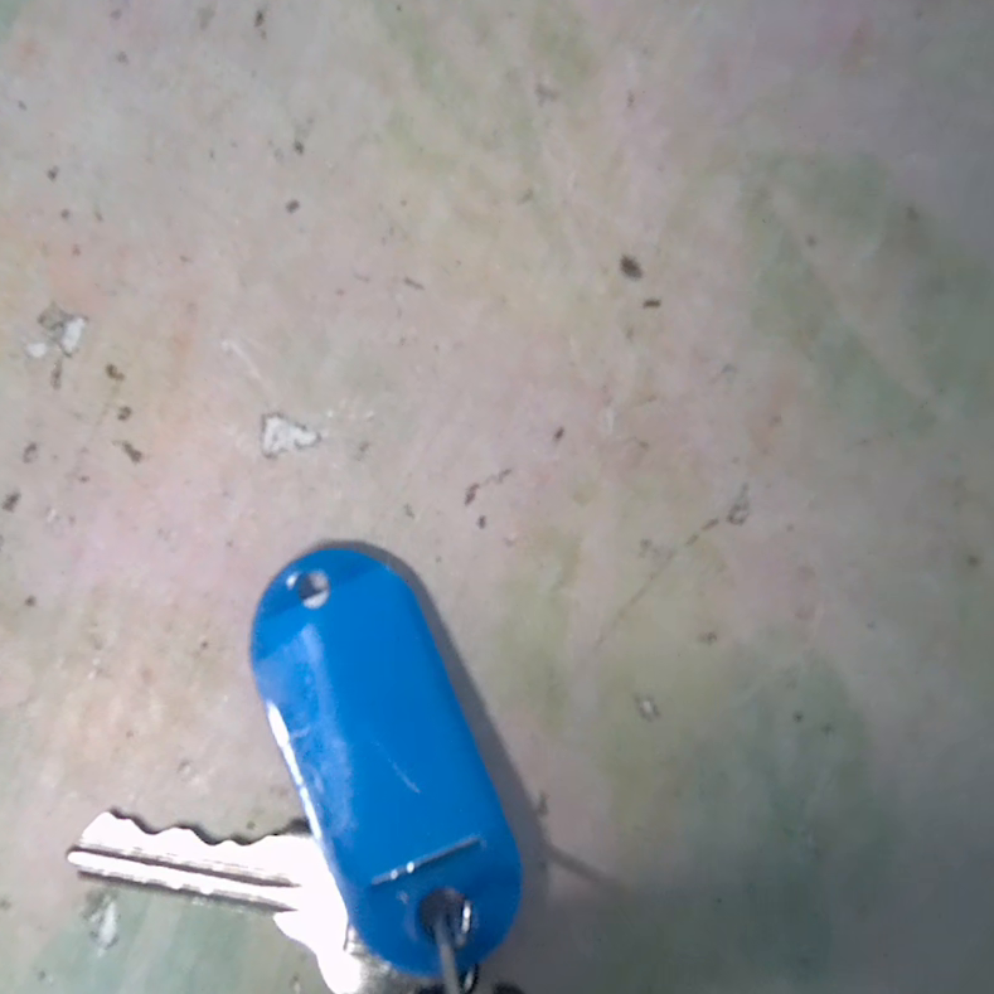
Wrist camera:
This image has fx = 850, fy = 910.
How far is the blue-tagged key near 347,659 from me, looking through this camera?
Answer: 9.8cm
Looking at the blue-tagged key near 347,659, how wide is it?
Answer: 2.1cm
